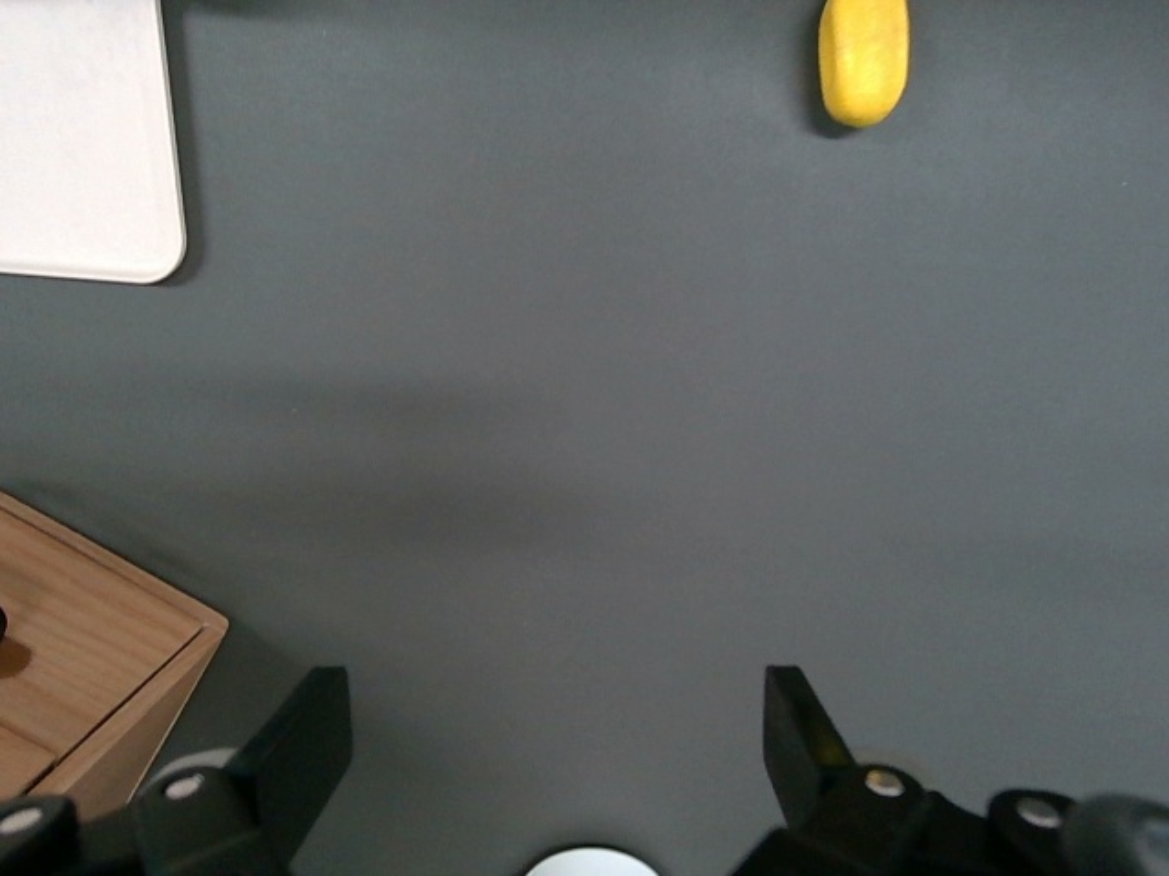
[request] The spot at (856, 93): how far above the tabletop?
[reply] 4.3 centimeters
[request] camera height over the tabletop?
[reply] 49.4 centimeters
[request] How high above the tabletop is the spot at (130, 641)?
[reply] 6.5 centimeters
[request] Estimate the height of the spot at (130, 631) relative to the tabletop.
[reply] 5.9 centimeters
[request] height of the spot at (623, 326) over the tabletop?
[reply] 0.0 centimeters
